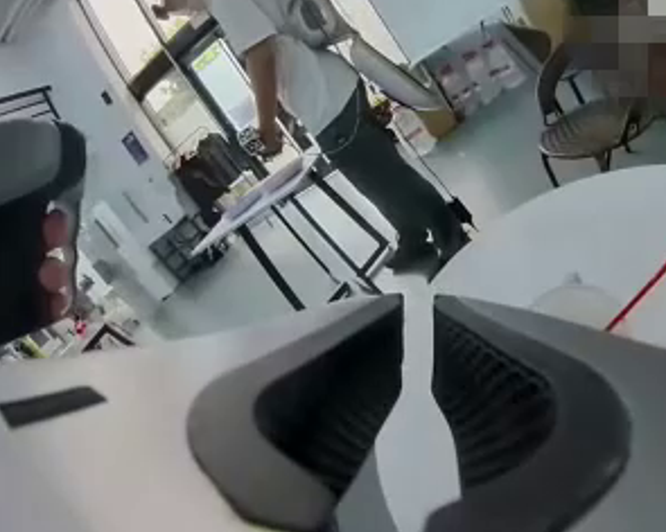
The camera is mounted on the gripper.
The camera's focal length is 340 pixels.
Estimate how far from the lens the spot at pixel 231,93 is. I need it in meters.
Approximately 4.245 meters

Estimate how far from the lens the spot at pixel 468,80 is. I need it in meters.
Approximately 2.820 meters

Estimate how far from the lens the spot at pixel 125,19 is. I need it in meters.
Approximately 3.871 meters

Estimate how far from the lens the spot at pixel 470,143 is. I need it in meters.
Approximately 2.615 meters

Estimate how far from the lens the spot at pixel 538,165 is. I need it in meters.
Approximately 1.824 meters

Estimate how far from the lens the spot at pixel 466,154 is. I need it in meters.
Approximately 2.542 meters

